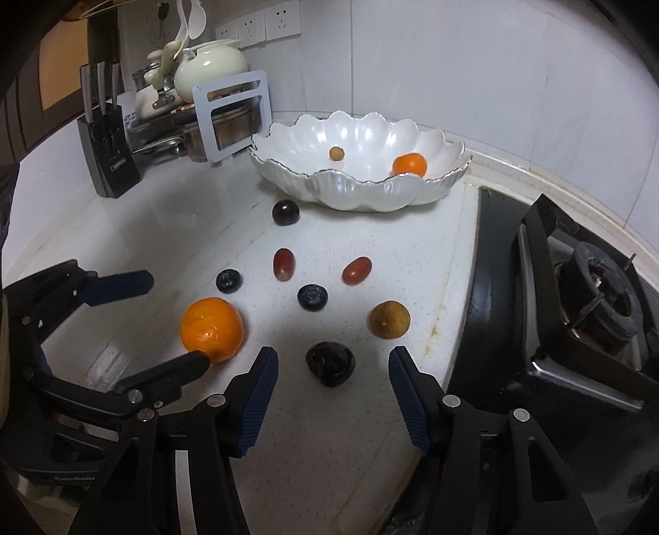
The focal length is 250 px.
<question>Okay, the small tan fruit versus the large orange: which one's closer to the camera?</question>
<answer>large orange</answer>
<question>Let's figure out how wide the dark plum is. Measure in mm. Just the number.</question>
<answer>26</answer>
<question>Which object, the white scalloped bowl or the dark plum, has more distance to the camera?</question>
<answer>white scalloped bowl</answer>
